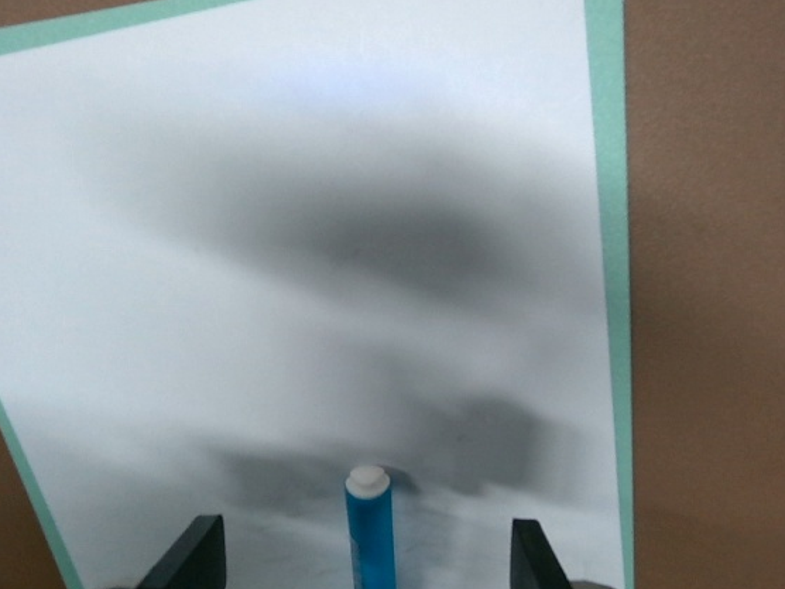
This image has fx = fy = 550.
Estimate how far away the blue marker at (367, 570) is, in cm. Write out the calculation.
Actual span ≈ 1.5 cm
Edge pixels: (353, 571), (395, 569)
Span in the image = √((395 − 353)² + (571 − 569)²) = 42 px
Depth = focal length × actual span / span in the image = 550 × 1.5 / 42 = 19.6 cm
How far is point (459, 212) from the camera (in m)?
0.17
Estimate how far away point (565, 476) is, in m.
0.19
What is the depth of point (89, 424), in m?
0.19
